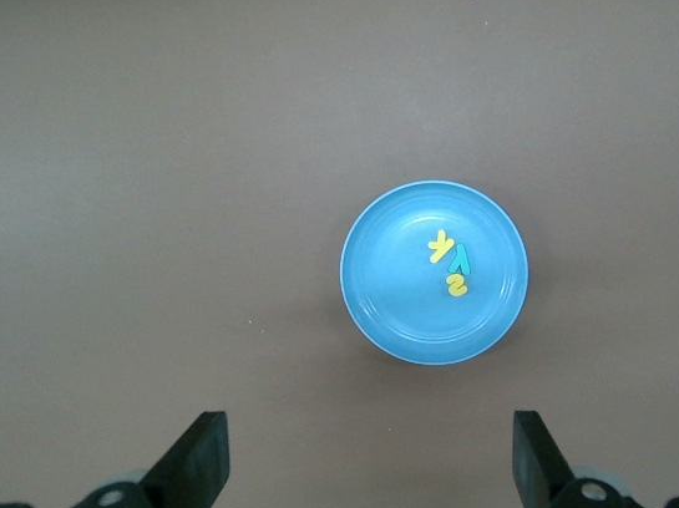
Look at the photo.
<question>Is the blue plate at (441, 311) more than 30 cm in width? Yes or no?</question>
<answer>No.</answer>
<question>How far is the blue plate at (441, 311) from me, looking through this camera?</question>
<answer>52.9 cm from the camera.</answer>
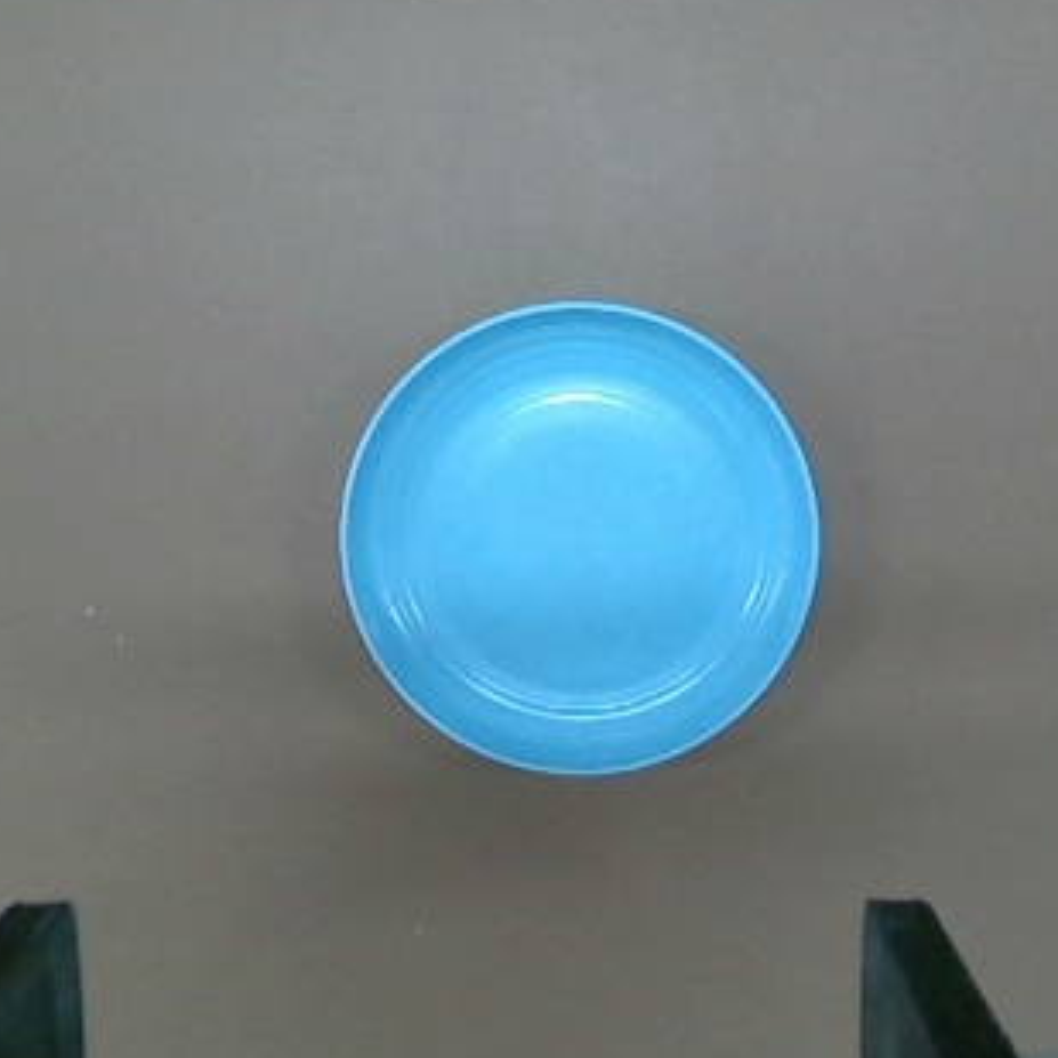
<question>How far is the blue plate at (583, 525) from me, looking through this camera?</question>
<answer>56.5 cm from the camera.</answer>
